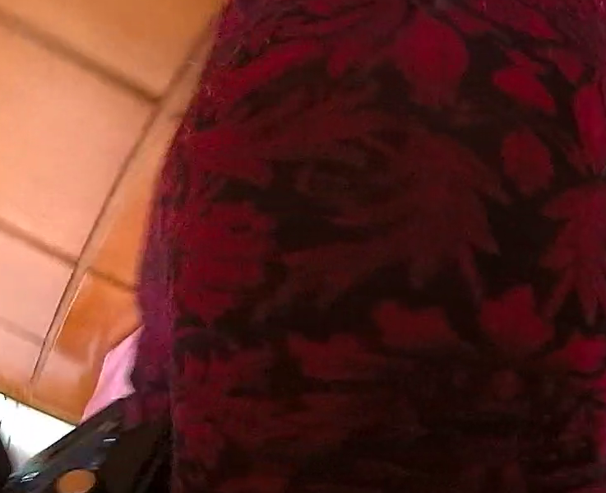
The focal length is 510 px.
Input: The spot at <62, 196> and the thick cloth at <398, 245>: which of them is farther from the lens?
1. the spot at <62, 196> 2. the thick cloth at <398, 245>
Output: 1
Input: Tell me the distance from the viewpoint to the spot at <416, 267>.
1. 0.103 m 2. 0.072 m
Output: 2
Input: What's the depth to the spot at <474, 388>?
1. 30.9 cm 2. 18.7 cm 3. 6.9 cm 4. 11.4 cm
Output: 3
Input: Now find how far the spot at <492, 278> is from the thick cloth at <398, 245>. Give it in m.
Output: 0.015 m.
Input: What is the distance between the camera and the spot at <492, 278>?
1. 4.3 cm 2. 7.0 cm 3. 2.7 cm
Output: 2
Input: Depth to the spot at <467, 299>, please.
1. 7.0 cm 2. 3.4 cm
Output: 1
